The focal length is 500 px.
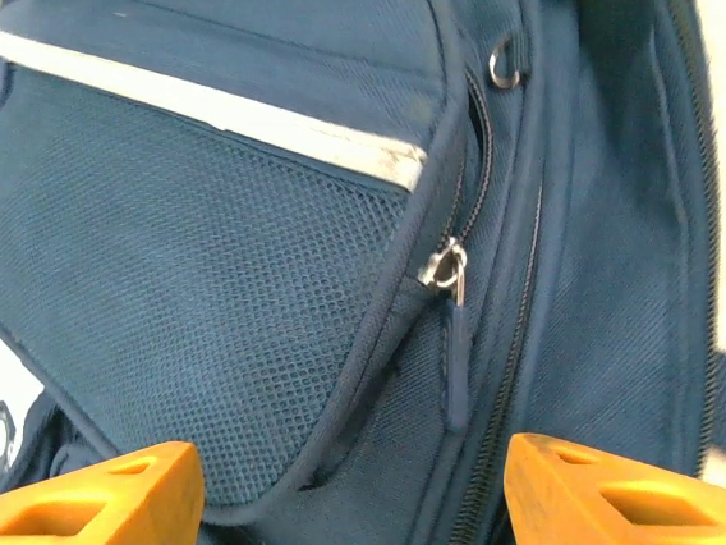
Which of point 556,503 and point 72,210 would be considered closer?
point 556,503

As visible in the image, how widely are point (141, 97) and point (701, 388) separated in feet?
0.563

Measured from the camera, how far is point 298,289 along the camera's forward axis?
0.389 ft

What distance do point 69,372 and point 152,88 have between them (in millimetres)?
92

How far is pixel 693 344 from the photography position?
13.0cm

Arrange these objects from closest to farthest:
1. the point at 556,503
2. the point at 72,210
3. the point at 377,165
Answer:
the point at 556,503, the point at 377,165, the point at 72,210

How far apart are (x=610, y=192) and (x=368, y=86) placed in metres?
0.074

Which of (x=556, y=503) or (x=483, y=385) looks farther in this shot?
(x=483, y=385)

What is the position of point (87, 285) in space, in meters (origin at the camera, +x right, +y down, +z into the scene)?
(-0.086, 0.004, 0.152)

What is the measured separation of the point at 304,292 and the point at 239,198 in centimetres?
3.1

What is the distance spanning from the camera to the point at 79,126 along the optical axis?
0.514 feet

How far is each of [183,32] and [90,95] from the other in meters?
0.041

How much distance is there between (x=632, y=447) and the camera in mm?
132

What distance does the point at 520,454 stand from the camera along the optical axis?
0.277ft

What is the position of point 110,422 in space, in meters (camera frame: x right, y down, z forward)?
(-0.073, 0.044, 0.141)

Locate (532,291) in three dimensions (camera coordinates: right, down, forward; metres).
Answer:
(0.045, 0.005, 0.133)

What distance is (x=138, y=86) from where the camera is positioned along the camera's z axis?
14.3 centimetres

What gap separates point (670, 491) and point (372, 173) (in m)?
0.080

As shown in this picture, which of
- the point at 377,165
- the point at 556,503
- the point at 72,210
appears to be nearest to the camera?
the point at 556,503

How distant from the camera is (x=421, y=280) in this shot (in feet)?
0.385

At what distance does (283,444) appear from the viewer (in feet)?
0.377

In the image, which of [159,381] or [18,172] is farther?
[18,172]

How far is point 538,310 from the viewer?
0.132 m
